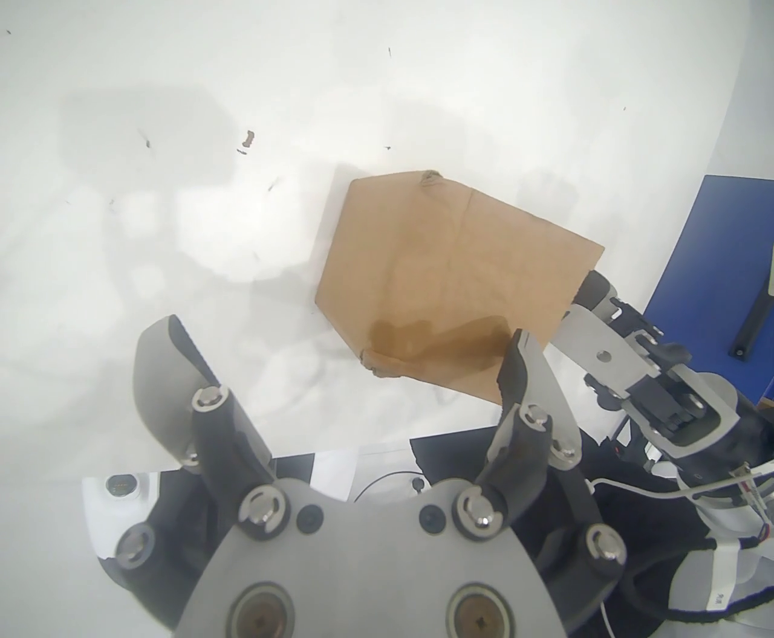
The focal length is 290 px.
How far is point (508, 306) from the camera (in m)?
0.121
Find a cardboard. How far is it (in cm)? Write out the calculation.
Location: (433, 271)
Endpoints: (406, 376), (486, 195)
Span in pixels = sqrt((486 - 406)^2 + (376 - 195)^2) = 198 px
True span: about 7.8 cm
Depth = focal length * true span / span in pixels = 290 * 7.8 / 198 = 11.4 cm
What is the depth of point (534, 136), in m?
0.208
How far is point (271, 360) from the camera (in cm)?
19.0
